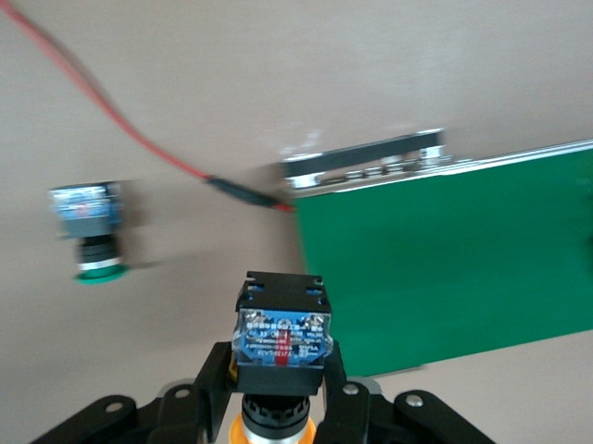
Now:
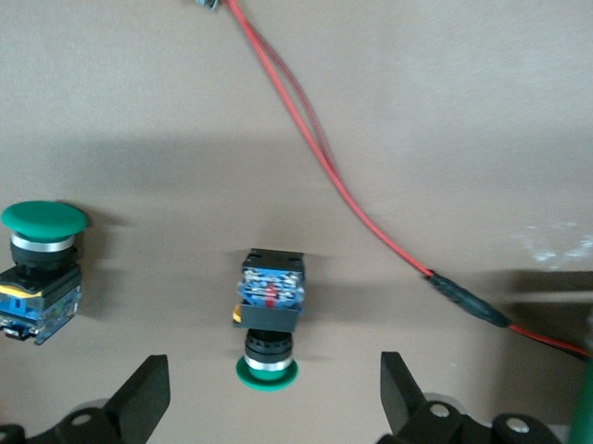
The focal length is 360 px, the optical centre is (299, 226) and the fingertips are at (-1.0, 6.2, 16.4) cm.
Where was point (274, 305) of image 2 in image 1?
[87, 215]
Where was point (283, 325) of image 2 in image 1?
[100, 229]
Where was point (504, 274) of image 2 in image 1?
[263, 168]
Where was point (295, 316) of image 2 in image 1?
[107, 221]
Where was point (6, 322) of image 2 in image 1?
out of view
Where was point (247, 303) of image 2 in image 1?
[66, 218]
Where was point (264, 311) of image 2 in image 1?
[81, 221]
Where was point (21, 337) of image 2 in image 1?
out of view
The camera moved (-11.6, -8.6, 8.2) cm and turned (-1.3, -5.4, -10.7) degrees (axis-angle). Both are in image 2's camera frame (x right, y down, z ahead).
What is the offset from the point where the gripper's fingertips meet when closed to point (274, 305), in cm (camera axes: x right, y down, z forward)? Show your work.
Match in image 1: (87, 215)
Lens distortion: small
Corrected for the turn = (87, 215) rotated by (1.3, 5.4, 10.7) degrees = (136, 173)
Disparity in x = 136 − 274 = -138 px
Pixels from centre = 136 − 299 = -163 px
Depth = (focal length × move right − pixels from centre × move ahead) / disparity = (360 × (-11.6) − (-163) × 8.2) / (-138) = (-4176 − (-1336.6)) / (-138) = -2839.4 / (-138) = 20.6 cm
Right of the camera = (x − centre x) × depth / focal length = (274 − 299) × 20.6 / 360 = -1.4 cm
Down from the camera = (y − centre y) × depth / focal length = (305 − 226) × 20.6 / 360 = 4.5 cm
Offset = (right, down, depth) − fingertips = (-1.4, 4.5, 20.6) − (-1.0, 6.2, 16.4) = (-0.4, -1.7, 4.2) cm
Would the fingertips close on that exact spot? no
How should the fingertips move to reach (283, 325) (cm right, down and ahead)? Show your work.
Match in image 1: (100, 229)
Lens distortion: small
Corrected for the turn = (100, 229) rotated by (1.3, 5.4, 10.7) degrees = (145, 189)
Disparity in x = 145 − 283 = -138 px
Pixels from centre = 145 − 299 = -154 px
Depth = (focal length × move right − pixels from centre × move ahead) / disparity = (360 × (-11.6) − (-154) × 8.2) / (-138) = (-4176 − (-1262.8)) / (-138) = -2913.2 / (-138) = 21.1 cm
Right of the camera = (x − centre x) × depth / focal length = (283 − 299) × 21.1 / 360 = -0.9 cm
Down from the camera = (y − centre y) × depth / focal length = (325 − 226) × 21.1 / 360 = 5.8 cm
Offset = (right, down, depth) − fingertips = (-0.9, 5.8, 21.1) − (-1.0, 6.2, 16.4) = (0.1, -0.4, 4.7) cm
Would the fingertips close on that exact spot? no
